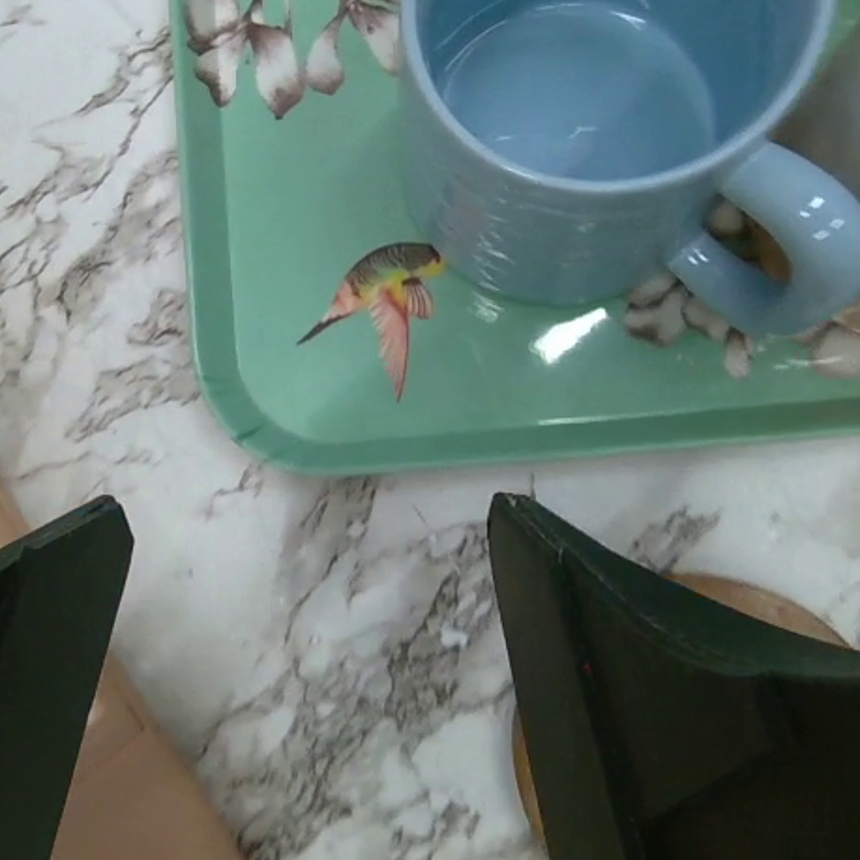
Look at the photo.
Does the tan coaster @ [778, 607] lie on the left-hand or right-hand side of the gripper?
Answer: Right
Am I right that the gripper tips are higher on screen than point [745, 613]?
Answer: Yes
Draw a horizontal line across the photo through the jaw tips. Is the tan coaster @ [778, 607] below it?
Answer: Yes
